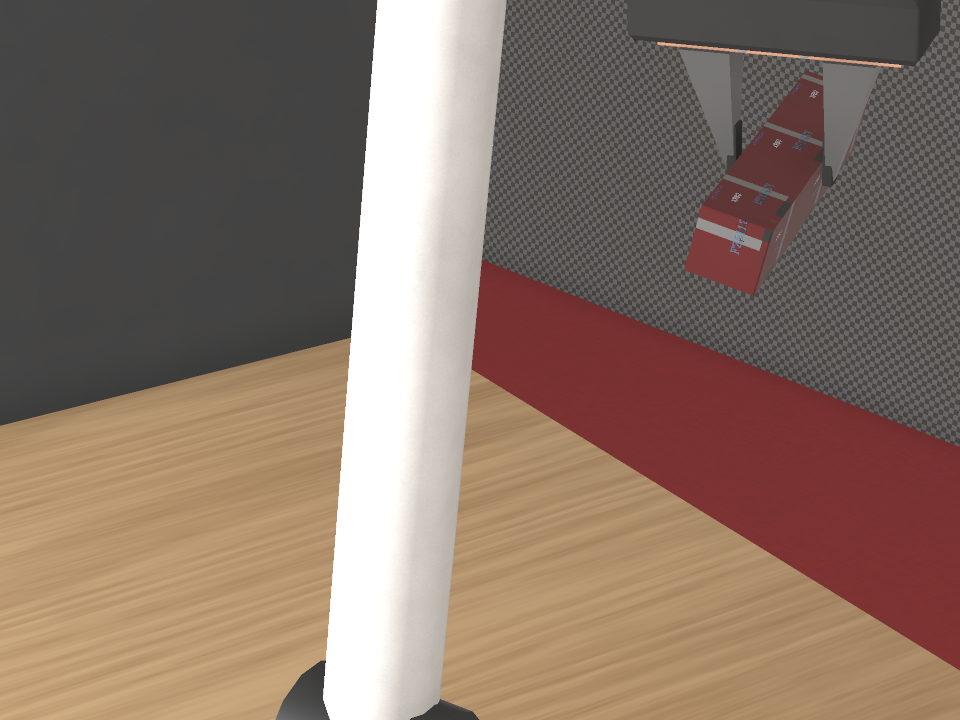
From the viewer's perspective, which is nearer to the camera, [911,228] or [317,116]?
[317,116]

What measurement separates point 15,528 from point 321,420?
24.2 cm

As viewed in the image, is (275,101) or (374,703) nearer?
(374,703)

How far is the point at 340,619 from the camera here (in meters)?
1.16

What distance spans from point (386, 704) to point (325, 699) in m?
0.04

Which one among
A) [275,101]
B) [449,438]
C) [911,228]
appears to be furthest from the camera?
[911,228]

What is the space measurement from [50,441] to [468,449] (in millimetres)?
272

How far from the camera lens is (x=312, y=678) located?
3.936 ft

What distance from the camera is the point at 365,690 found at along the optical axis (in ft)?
3.82

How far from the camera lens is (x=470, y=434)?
172.0cm

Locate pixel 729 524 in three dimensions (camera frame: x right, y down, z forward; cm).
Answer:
(33.4, 22.0, 346.5)

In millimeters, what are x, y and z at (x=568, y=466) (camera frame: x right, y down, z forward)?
(58, 69, 1684)

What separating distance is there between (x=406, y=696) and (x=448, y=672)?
0.922 ft

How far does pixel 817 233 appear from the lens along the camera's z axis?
12.394 feet

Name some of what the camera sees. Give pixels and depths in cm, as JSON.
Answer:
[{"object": "box", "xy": [765, 194], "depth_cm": 136.4}]

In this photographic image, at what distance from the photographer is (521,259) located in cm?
421.1

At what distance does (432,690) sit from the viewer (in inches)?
46.36

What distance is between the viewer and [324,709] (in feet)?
3.89
